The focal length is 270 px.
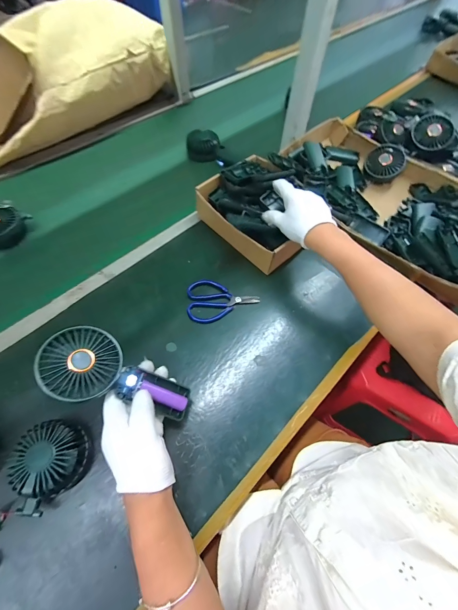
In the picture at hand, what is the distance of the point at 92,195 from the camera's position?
0.803 meters

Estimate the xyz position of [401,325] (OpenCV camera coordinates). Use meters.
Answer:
(0.234, 0.027, 0.371)

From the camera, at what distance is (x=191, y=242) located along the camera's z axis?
0.556 m

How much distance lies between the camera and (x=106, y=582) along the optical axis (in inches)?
12.28

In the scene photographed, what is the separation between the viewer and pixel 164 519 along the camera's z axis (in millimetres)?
292

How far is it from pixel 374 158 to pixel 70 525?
0.877 metres

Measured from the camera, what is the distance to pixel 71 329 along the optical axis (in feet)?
1.077

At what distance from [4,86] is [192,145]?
0.436 metres

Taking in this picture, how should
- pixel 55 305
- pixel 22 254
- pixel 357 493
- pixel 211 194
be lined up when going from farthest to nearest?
pixel 22 254 → pixel 211 194 → pixel 55 305 → pixel 357 493

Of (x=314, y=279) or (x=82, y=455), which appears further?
(x=314, y=279)

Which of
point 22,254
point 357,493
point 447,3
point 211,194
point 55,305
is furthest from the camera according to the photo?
point 447,3

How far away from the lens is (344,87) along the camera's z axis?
163.1 centimetres

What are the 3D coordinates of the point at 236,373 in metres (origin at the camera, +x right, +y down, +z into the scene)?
(0.012, 0.110, 0.435)

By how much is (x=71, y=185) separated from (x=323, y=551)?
3.057 feet

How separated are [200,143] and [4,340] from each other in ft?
1.987

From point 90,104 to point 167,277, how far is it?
554 mm

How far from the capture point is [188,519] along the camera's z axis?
343 millimetres

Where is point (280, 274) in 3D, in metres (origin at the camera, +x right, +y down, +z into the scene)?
(0.101, -0.059, 0.530)

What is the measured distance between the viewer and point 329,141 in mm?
732

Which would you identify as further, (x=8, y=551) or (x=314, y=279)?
(x=314, y=279)

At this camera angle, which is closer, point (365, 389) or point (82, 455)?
point (82, 455)

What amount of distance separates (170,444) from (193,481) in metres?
0.055

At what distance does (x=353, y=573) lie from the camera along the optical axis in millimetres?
204
